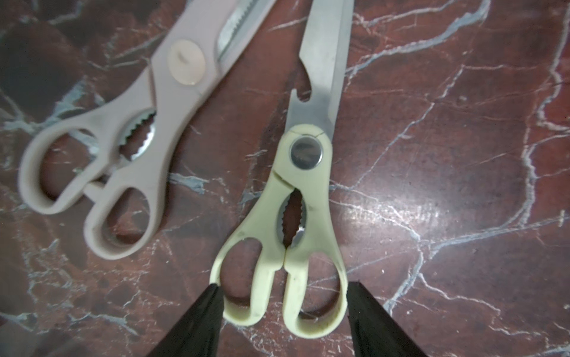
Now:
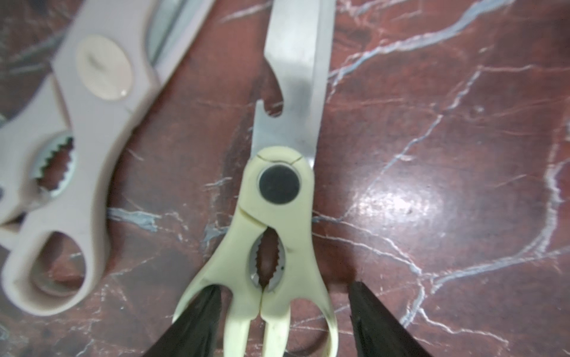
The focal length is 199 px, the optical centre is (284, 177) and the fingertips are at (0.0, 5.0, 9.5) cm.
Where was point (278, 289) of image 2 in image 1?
[300, 243]
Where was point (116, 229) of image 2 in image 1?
[172, 191]
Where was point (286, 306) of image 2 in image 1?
[306, 258]
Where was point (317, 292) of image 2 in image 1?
[331, 247]
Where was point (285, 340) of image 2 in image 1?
[303, 293]
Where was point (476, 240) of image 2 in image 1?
[466, 210]
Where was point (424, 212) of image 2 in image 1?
[421, 183]
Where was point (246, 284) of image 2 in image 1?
[274, 238]
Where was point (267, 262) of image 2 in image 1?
[291, 222]
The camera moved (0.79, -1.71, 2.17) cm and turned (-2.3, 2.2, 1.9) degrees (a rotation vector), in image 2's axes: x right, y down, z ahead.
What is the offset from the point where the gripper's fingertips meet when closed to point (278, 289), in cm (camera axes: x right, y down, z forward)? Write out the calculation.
Match in image 1: (300, 243)
Lens distortion: small
Without the rotation = (300, 243) rotated by (2.3, -2.2, -1.9) degrees = (294, 234)
Shift in y = 234 - 289 = -55 px
Pixels from centre = 234 - 177 = 57 px
Depth = (focal length * move down - pixels from centre * move ahead) / shift = (199 * (-1.71) - 57 * 2.17) / (-55) = (-340.29 - 123.69) / (-55) = -463.98 / (-55) = 8.4 cm
Right of the camera ~ -0.2 cm
Down from the camera ~ 4.4 cm
Offset = (right, down, depth) - fingertips = (-0.2, 4.4, 8.4) - (0.0, 5.0, 9.5) = (-0.2, -0.6, -1.1) cm
Is that point where the fingertips would close? maybe
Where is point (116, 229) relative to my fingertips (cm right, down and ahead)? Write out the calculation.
Match in image 1: (172, 191)
Lens distortion: small
Without the rotation = (172, 191) rotated by (2.3, -2.2, -1.9) degrees = (162, 187)
Shift in x = 162 - 116 = 46 px
Pixels from centre = 162 - 284 = -122 px
Depth = (focal length * move right - pixels from centre * move ahead) / shift = (199 * 0.79 - (-122) * 2.17) / 46 = (157.21 - (-264.74)) / 46 = 421.95 / 46 = 9.2 cm
Right of the camera ~ -7.7 cm
Down from the camera ~ 2.2 cm
Offset = (right, down, depth) - fingertips = (-7.7, 2.2, 9.2) - (0.0, 5.0, 9.5) = (-7.7, -2.8, -0.3) cm
Is that point where the fingertips would close? no
